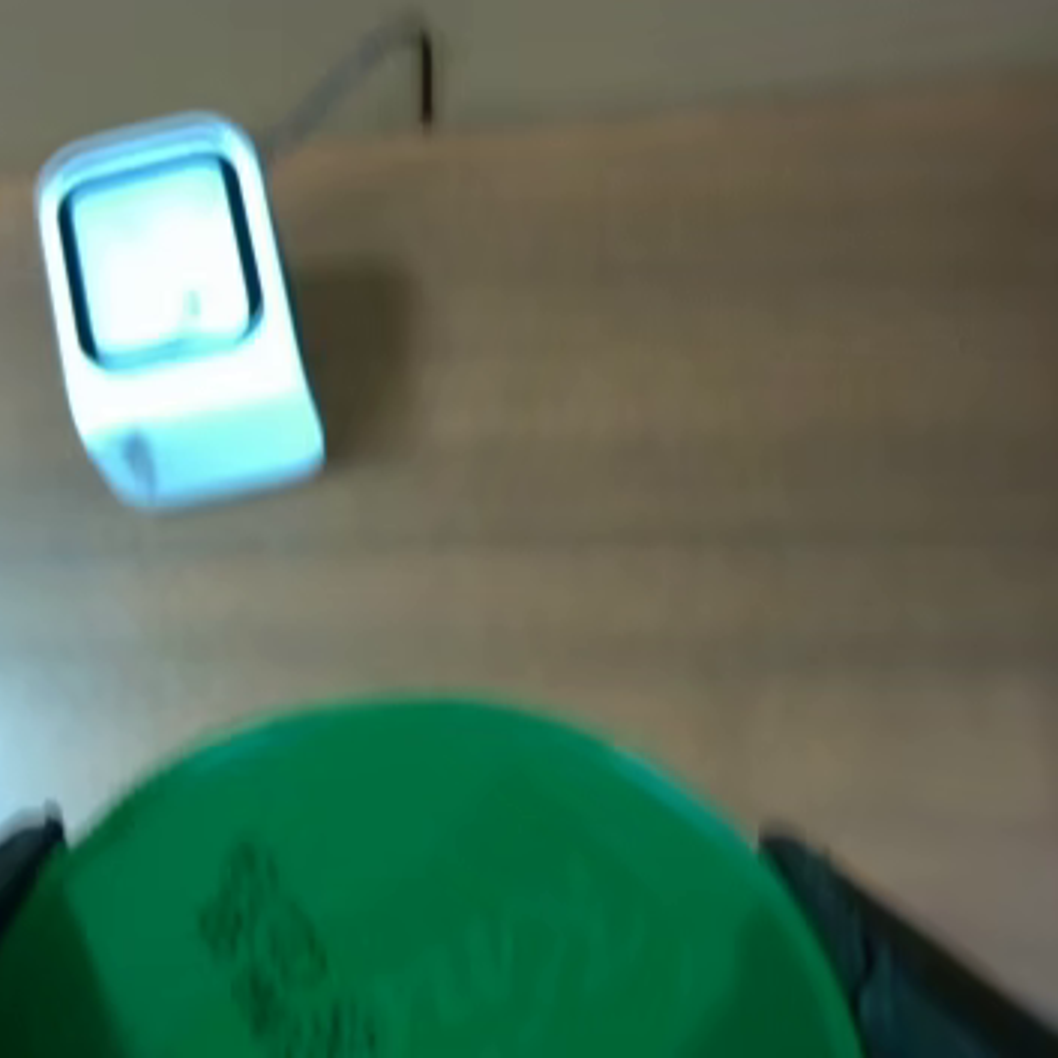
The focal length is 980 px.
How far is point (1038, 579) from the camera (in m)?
0.346
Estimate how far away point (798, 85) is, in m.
0.461
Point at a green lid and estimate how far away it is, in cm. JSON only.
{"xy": [406, 879], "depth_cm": 7.4}
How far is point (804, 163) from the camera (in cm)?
44.4
